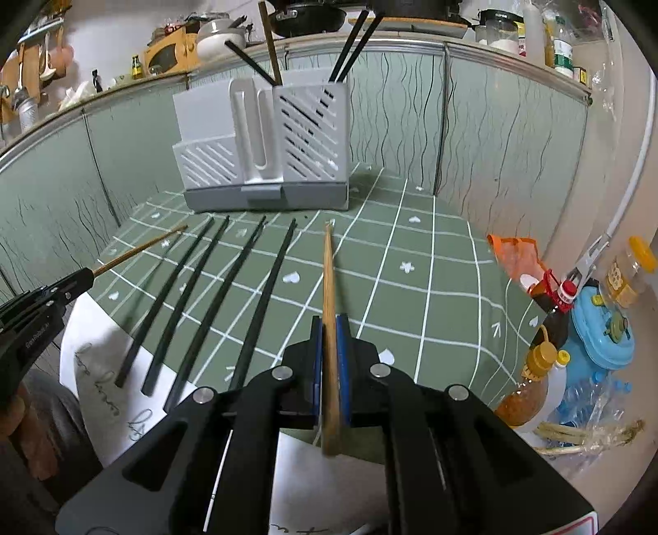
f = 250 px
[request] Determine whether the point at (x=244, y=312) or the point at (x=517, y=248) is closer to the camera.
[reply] The point at (x=244, y=312).
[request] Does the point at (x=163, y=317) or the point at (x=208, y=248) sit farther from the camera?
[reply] The point at (x=208, y=248).
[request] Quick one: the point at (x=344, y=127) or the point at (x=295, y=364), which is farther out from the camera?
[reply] The point at (x=344, y=127).
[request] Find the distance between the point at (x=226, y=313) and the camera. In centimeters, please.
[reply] 20.1 centimeters.
